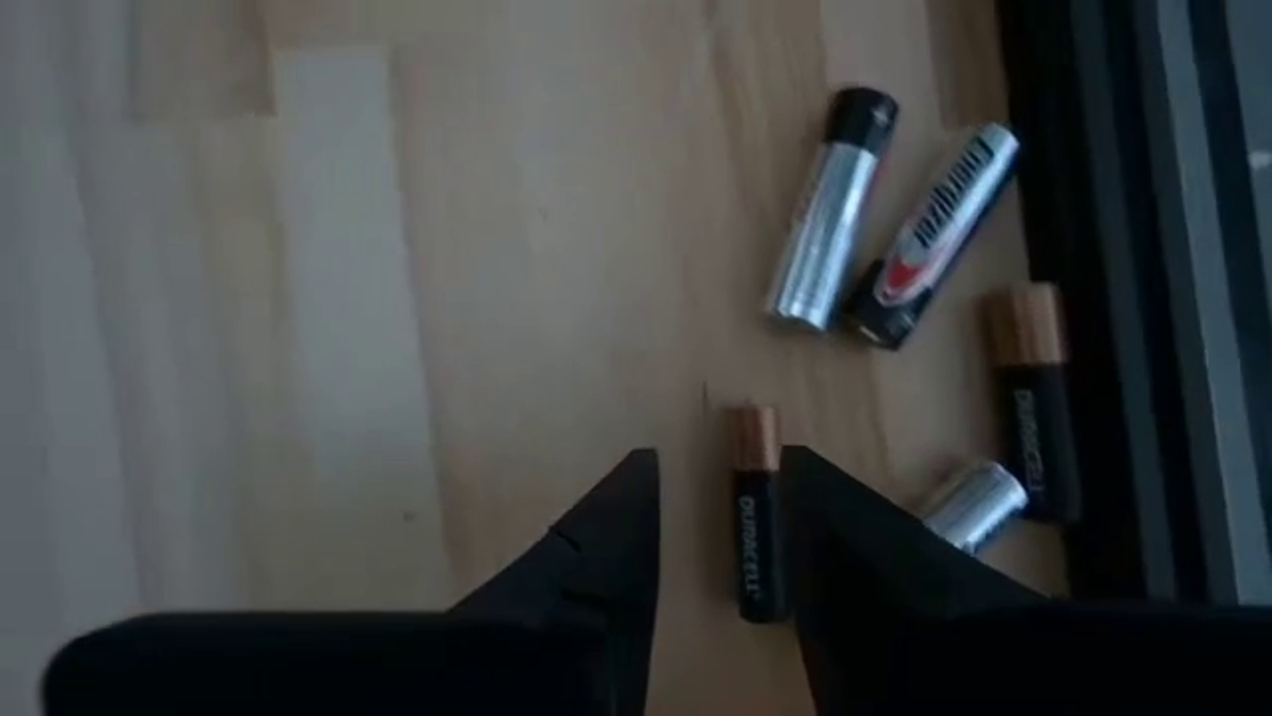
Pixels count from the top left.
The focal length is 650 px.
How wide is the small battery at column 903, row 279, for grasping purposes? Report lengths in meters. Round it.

I'd put it at 0.01 m.

